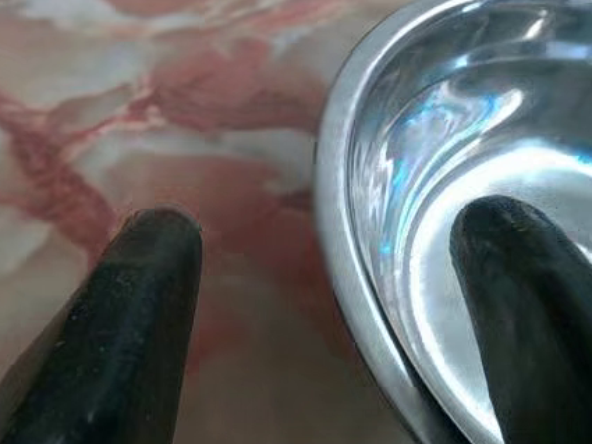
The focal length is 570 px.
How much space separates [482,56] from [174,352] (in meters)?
0.11

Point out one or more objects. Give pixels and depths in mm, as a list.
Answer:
- bowl (538, 167): 167 mm

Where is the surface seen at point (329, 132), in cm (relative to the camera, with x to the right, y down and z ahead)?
(0.6, -1.7, 10.9)

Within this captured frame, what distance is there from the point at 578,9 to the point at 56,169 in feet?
0.48

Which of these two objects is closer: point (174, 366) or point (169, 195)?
point (174, 366)

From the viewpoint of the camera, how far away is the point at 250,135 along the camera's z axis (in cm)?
17.3

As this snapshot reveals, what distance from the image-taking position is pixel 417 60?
0.450 feet

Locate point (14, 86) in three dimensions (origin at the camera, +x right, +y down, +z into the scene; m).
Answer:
(-0.087, -0.042, 0.173)

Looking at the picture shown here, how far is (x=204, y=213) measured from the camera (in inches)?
6.16

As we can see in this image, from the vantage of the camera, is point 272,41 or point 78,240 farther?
point 272,41

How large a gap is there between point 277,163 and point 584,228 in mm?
93

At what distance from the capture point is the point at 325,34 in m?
0.20

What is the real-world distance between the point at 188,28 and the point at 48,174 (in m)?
0.07

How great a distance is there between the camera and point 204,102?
17.9cm

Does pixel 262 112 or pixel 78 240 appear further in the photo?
pixel 262 112

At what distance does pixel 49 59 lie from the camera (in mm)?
181

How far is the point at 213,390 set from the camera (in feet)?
0.43

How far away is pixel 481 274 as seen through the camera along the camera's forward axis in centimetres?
9.5
